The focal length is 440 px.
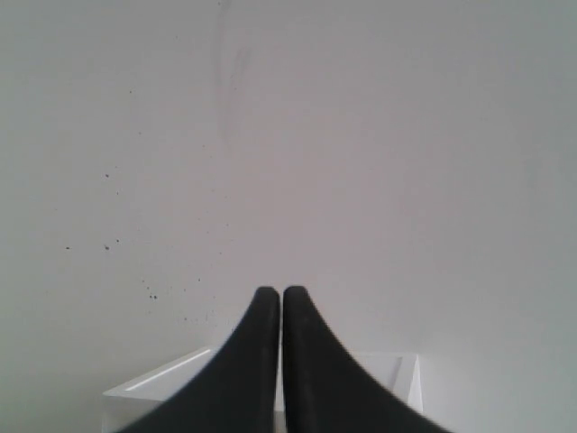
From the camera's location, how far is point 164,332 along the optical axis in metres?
0.773

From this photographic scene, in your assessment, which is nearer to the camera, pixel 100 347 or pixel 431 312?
pixel 431 312

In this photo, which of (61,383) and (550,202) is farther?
(61,383)

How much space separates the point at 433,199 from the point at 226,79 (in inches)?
14.76

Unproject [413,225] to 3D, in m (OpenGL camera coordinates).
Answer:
(0.182, -0.037, -0.641)

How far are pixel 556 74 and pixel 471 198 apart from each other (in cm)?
18.9

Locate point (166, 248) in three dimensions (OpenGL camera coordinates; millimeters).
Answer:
(-208, -85, -769)

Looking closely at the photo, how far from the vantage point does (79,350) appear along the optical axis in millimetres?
822

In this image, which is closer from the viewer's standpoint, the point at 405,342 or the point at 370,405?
the point at 370,405

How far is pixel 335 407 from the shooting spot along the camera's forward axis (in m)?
0.065

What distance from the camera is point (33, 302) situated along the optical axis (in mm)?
850

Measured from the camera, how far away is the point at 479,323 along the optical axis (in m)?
0.616

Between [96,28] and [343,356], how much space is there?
874 millimetres

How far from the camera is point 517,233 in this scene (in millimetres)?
599

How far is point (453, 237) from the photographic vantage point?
2.049 feet

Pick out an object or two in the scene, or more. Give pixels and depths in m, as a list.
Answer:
- plain wall (361, 135): 0.661 m

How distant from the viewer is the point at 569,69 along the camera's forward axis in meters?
0.576

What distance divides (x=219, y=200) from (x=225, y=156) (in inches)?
2.90
